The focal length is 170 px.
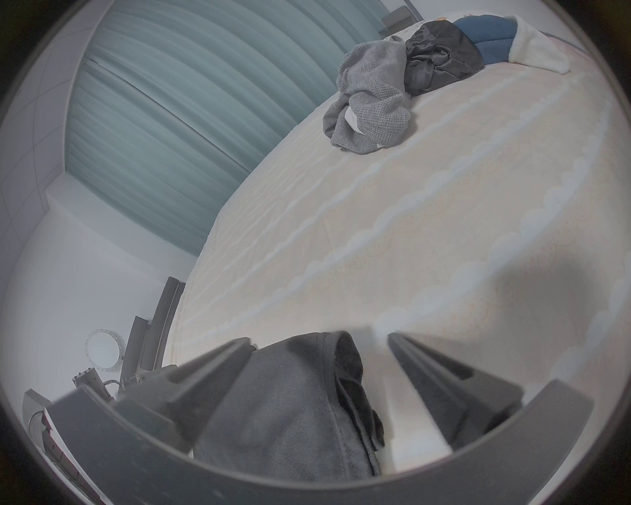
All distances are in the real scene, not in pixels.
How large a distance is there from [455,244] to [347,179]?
0.503ft

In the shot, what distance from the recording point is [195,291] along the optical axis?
1.777ft

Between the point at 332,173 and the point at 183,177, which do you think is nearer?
the point at 332,173

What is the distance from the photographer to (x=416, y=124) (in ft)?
0.537

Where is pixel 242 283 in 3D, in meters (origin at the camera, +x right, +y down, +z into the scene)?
(-0.125, 0.052, 0.277)

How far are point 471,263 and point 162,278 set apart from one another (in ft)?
8.868

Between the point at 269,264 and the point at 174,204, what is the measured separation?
6.801ft

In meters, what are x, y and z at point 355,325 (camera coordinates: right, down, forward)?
(0.028, 0.051, 0.114)

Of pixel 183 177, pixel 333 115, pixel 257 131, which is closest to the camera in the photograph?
pixel 333 115

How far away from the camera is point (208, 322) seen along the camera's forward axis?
316 millimetres

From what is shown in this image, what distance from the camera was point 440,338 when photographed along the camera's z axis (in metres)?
0.074

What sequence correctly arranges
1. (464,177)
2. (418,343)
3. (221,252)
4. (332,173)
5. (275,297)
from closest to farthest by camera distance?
(418,343) < (464,177) < (275,297) < (332,173) < (221,252)

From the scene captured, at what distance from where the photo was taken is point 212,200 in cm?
158.1

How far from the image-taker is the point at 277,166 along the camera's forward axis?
55.4 cm

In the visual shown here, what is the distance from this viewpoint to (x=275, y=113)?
1.040 m

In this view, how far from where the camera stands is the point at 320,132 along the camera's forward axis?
1.358ft

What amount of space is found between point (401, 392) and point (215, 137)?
1700 millimetres

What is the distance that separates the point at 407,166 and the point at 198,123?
64.39 inches

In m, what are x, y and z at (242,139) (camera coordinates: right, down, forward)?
(-0.591, -0.921, 1.170)

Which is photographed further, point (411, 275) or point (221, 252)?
point (221, 252)

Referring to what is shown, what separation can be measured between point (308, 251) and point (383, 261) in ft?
0.297

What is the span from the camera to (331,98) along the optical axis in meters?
0.716

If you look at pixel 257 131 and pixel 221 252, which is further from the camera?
pixel 257 131
